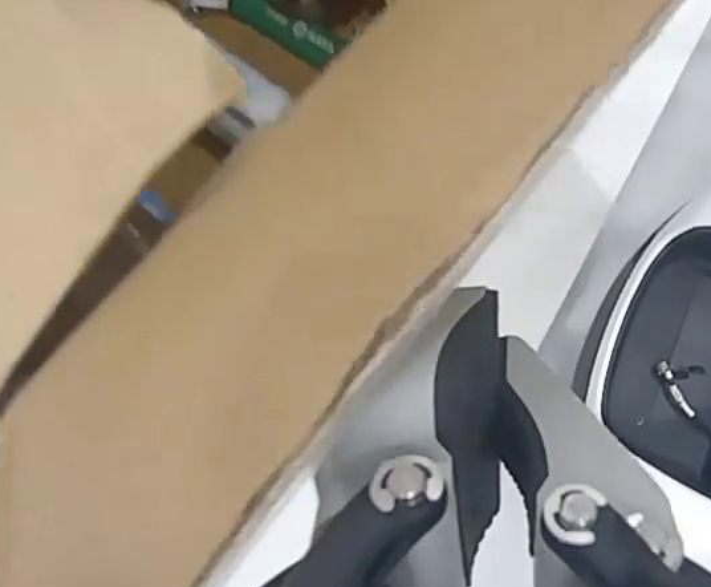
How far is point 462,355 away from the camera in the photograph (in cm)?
10.8

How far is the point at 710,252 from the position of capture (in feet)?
2.177

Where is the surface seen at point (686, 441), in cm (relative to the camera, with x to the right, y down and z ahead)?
(37.2, 16.7, 65.3)

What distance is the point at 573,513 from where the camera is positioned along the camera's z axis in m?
0.081

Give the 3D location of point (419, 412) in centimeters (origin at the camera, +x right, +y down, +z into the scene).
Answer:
(1.0, 1.8, 9.8)

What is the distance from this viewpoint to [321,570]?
7.9cm

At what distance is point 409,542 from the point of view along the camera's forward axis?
0.267ft

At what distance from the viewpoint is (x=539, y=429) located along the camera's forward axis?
10.0cm

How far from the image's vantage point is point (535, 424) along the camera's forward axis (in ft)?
0.333

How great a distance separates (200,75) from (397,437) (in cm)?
13.9

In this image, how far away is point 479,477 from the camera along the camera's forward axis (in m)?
0.107

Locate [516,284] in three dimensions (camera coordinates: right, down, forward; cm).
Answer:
(8.6, -0.5, 33.4)

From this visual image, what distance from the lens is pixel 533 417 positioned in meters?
0.103
